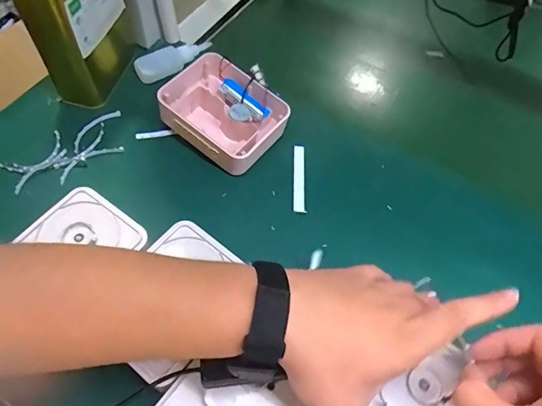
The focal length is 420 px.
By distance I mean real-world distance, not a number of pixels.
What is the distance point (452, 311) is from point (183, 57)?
43.9cm

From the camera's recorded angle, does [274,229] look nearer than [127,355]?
No

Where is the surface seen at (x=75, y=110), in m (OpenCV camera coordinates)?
(-0.239, -0.113, 0.505)

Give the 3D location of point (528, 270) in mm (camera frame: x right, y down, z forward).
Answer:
(278, 73, 465)

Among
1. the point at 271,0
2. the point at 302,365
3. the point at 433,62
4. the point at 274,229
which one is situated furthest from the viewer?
the point at 433,62

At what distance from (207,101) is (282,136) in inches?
3.81

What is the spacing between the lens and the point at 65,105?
1.664 feet

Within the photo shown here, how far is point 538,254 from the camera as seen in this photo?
0.462 m

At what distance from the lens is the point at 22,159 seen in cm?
46.5

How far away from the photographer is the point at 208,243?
15.41 inches

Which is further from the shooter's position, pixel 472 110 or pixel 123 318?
pixel 472 110

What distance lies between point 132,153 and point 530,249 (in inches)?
18.01

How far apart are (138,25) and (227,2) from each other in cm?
29.0

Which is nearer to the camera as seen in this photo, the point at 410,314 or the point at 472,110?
the point at 410,314

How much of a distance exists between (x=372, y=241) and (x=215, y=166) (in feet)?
0.642

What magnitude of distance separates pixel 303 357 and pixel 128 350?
0.375ft

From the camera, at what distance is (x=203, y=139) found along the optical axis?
0.460 m

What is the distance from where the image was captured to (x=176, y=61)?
0.544 metres

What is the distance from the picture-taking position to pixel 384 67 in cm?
84.6

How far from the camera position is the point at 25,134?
1.482ft

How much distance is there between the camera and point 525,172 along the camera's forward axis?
86.4 cm

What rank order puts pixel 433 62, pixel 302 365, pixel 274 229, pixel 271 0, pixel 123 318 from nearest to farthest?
pixel 123 318 → pixel 302 365 → pixel 274 229 → pixel 271 0 → pixel 433 62

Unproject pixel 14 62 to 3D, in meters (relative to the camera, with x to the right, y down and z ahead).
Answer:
(-0.671, -0.367, 1.075)
